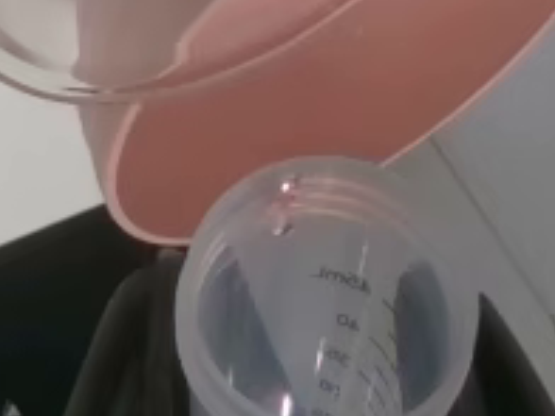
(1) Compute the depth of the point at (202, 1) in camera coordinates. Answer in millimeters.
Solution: Approximately 188 mm.
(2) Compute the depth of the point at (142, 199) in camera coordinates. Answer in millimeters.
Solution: Approximately 261 mm.
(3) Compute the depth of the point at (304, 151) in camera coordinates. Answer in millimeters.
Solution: Approximately 317 mm.
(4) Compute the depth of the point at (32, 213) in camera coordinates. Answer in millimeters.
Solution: Approximately 379 mm.
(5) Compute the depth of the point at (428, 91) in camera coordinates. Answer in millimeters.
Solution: Approximately 314 mm.
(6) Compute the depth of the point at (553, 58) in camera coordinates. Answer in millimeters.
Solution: Approximately 387 mm.
